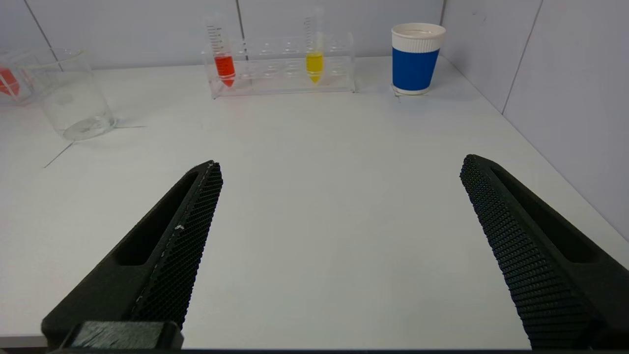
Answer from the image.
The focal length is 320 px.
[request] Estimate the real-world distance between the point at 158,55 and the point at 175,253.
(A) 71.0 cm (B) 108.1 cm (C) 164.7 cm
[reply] A
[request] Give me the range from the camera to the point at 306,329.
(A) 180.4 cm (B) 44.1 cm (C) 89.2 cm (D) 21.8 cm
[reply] D
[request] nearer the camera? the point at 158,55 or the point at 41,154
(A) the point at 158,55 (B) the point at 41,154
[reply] B
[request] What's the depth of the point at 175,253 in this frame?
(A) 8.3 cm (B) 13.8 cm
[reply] A
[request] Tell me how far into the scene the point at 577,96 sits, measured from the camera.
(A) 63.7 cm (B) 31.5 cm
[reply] B
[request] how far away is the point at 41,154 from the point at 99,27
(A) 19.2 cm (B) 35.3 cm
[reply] B
